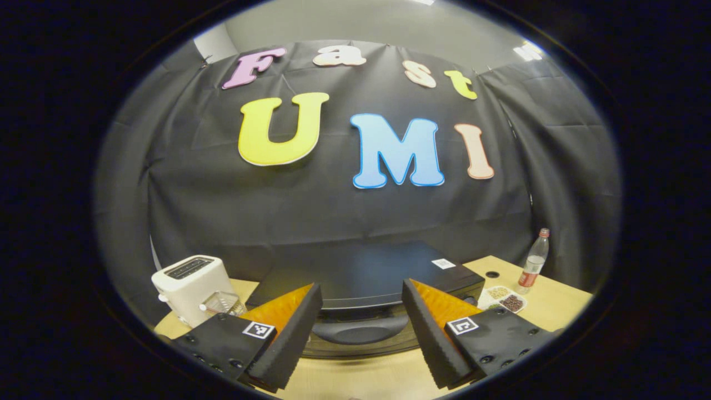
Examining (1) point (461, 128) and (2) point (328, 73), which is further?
(1) point (461, 128)

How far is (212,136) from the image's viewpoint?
0.495 m

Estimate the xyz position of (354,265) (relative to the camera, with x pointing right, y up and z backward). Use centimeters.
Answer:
(-0.3, -13.5, -32.1)

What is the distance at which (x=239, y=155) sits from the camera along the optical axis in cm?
51.8

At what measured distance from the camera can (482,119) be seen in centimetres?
72.7

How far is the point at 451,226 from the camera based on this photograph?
635 mm

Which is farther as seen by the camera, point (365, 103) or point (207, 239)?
point (365, 103)

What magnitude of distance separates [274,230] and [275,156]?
11.37 inches

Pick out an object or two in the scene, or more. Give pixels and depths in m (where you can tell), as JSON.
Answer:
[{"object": "black electric oven", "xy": [366, 272], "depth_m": 0.287}, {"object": "small clear cup", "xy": [221, 303]}, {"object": "curved door handle", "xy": [357, 333]}, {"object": "white toaster", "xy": [189, 286]}]

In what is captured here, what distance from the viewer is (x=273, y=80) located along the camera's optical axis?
0.562 m

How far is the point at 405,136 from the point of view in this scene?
2.091 feet

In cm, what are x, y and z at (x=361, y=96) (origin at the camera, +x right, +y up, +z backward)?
(2.6, 50.6, -61.7)

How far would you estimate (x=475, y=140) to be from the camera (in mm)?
691

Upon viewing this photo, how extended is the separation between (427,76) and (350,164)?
0.778 meters

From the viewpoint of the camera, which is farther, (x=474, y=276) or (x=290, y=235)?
(x=290, y=235)

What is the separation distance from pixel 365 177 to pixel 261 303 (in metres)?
0.521

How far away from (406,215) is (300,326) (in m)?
0.581

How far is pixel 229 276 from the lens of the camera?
1.705 ft
